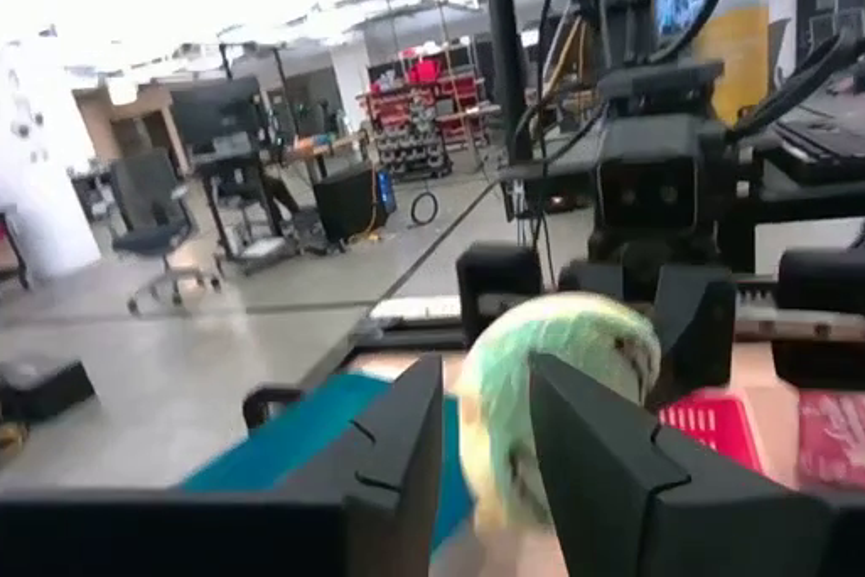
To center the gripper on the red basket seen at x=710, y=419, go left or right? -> right
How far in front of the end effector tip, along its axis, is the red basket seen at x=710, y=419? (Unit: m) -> ~0.252 meters
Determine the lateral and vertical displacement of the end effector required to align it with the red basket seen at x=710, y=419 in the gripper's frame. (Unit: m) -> right by 0.192 meters, down by 0.183 meters
